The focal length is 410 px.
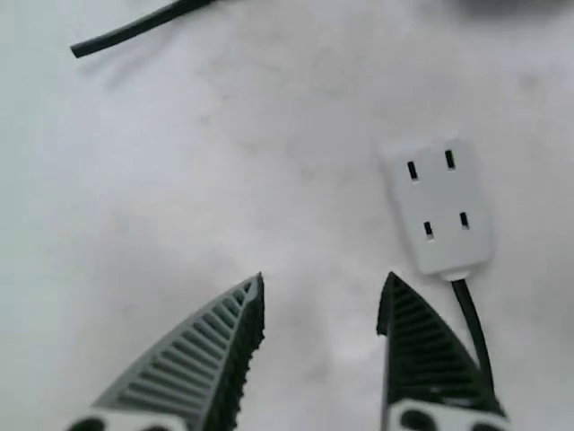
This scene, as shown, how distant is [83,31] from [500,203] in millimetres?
157

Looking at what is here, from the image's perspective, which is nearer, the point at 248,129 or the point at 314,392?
the point at 248,129

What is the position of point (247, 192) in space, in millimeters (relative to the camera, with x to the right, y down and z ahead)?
(-11, -7, 154)

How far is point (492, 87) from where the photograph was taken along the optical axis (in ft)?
0.44

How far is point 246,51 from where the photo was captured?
0.14 metres

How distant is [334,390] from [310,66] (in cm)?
13.0

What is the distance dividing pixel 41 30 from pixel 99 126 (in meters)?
0.04

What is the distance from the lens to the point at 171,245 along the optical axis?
0.16 meters

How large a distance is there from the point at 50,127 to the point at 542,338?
0.667 ft

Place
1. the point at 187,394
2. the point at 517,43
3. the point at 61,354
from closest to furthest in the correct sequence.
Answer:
the point at 187,394 < the point at 517,43 < the point at 61,354

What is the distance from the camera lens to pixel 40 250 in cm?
17.1

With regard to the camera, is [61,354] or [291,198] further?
[61,354]

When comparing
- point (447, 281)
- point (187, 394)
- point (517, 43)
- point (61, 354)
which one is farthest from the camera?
point (61, 354)

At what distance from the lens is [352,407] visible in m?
0.17

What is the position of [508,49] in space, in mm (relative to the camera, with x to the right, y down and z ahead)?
(73, -51, 130)

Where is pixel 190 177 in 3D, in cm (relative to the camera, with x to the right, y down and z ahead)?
(-3.3, -1.3, 15.5)

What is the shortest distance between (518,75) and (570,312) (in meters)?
0.09

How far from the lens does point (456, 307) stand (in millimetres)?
159

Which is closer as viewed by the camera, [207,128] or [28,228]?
[207,128]

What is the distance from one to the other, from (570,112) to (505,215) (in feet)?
0.13

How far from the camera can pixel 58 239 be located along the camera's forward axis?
0.553 ft

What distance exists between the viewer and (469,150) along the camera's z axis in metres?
0.14

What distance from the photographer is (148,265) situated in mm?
167
